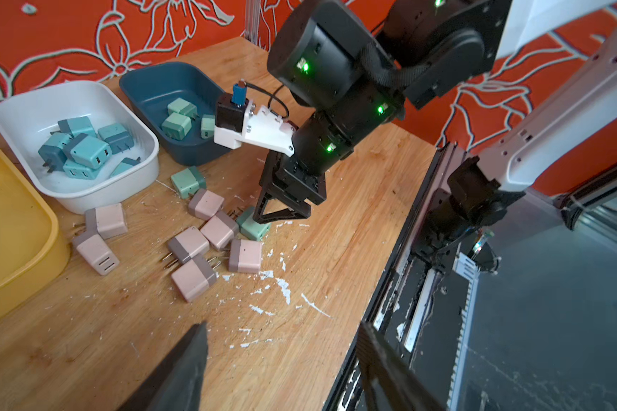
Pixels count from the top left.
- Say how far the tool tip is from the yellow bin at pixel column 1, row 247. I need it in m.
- Approximately 0.423 metres
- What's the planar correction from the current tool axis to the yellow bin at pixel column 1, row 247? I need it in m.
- Left 0.363 metres; down 0.107 metres
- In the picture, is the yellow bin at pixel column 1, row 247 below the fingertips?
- No
